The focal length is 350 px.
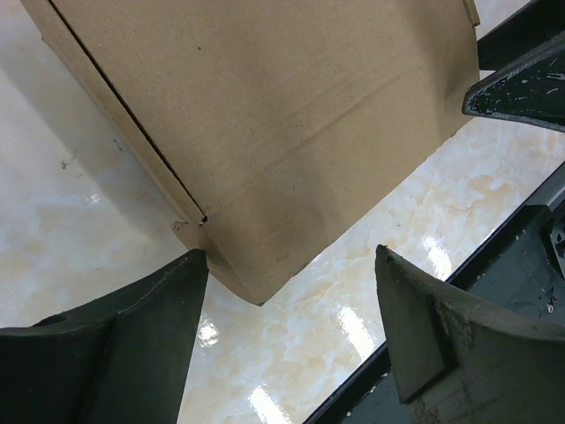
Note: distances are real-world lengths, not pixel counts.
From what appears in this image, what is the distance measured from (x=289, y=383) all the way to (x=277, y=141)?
151mm

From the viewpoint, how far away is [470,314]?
78 mm

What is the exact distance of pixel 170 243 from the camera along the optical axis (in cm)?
17.3

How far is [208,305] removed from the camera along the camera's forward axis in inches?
7.25

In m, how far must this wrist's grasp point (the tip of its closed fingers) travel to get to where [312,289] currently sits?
0.069

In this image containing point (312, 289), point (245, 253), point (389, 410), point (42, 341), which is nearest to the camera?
point (42, 341)

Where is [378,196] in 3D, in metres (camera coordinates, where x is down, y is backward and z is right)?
(-0.008, -0.166, 0.044)

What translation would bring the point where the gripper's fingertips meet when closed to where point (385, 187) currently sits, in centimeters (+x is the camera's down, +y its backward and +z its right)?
(-3.1, -1.8, 4.7)

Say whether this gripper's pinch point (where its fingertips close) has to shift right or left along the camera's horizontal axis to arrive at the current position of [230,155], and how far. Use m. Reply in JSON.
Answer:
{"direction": "left", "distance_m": 0.022}

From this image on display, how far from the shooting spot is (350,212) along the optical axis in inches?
6.27

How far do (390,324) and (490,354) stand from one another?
0.209ft

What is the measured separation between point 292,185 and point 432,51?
101 millimetres

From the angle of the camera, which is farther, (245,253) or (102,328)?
(245,253)

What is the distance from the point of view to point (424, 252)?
24.9cm

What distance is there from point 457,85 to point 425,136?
36 mm

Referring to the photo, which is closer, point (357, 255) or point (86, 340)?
point (86, 340)

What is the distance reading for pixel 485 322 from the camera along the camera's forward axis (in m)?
0.070

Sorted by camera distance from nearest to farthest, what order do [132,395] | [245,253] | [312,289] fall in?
[132,395], [245,253], [312,289]

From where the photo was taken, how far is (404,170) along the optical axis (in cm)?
17.2

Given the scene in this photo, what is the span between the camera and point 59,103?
149 mm

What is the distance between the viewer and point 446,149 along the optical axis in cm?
25.1

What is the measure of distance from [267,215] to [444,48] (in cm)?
12.6

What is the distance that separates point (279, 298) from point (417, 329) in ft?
0.372

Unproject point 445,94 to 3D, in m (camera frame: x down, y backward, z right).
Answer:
(-0.061, -0.178, 0.082)

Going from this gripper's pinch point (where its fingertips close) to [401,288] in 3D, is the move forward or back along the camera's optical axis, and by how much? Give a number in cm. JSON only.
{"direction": "back", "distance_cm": 3.8}

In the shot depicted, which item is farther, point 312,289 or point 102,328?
point 312,289

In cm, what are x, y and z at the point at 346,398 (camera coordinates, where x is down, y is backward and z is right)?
(12.5, -23.0, 4.0)
